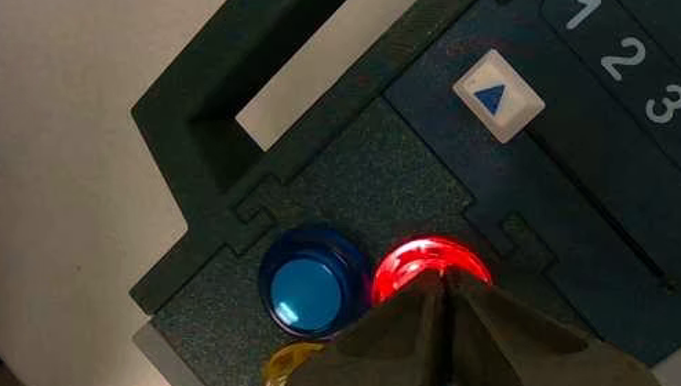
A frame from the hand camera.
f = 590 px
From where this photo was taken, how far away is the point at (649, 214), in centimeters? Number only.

13.5

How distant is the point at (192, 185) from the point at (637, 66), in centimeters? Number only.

12.2

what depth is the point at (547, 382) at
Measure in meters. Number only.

0.077

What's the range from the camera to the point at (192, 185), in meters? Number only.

0.172

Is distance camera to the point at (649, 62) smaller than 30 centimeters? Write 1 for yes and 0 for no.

1

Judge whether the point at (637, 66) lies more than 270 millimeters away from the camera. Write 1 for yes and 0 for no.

0

